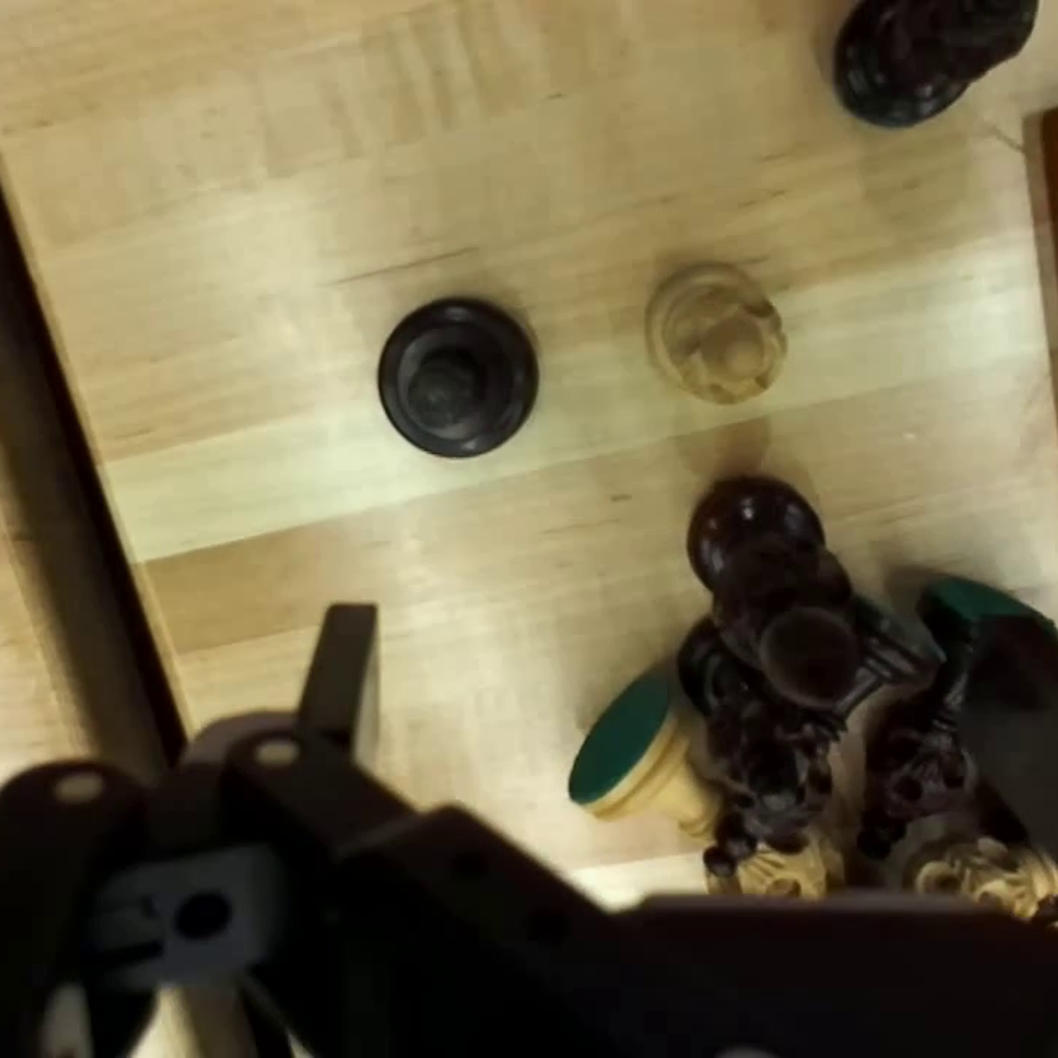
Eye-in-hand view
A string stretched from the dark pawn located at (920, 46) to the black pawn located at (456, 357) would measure 105 mm.
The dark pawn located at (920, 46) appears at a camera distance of 185 mm.
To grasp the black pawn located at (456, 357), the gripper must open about 35 mm.
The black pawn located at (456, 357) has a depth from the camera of 235 mm.
